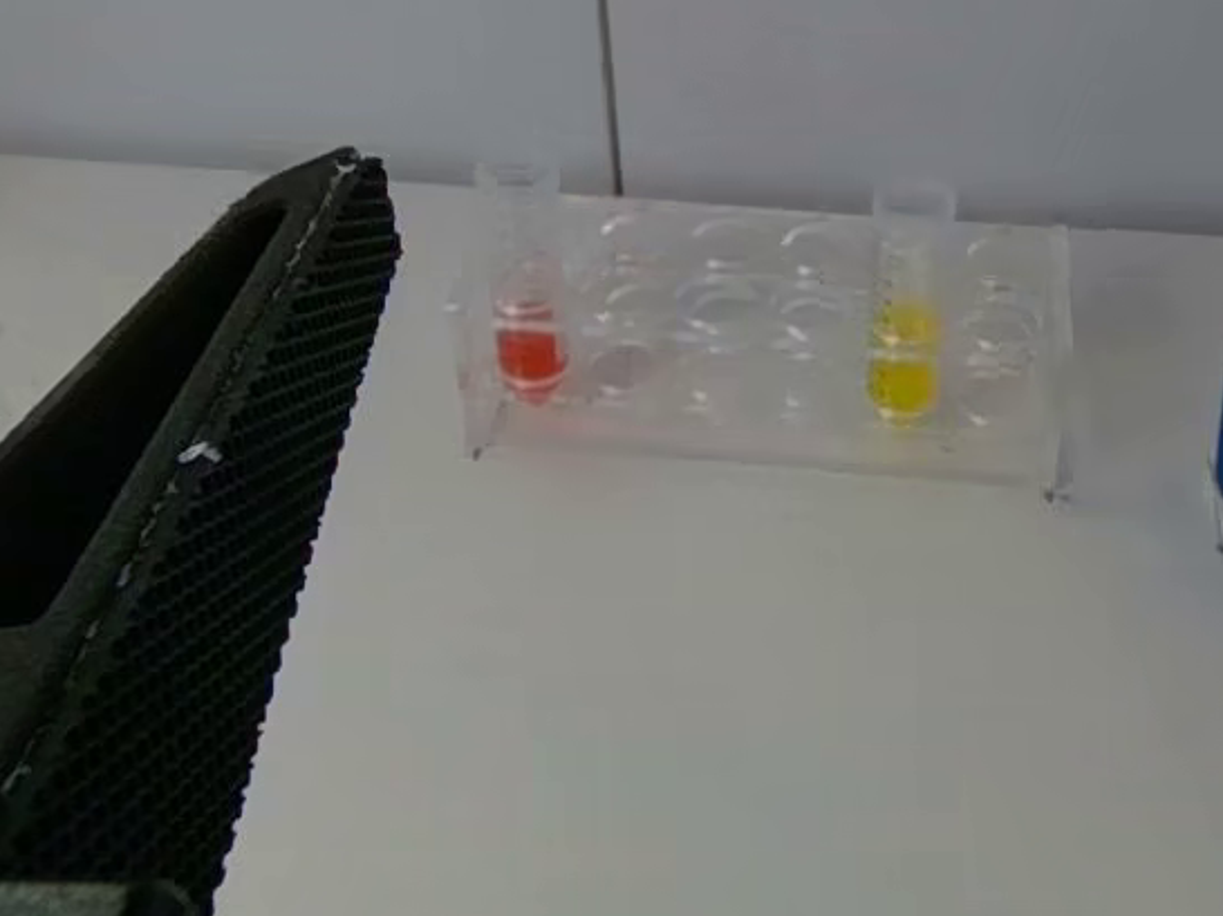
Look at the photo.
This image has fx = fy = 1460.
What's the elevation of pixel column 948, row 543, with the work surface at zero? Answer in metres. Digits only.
0.000
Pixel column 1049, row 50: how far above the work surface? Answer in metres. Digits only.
0.089
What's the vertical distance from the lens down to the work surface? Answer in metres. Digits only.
0.433
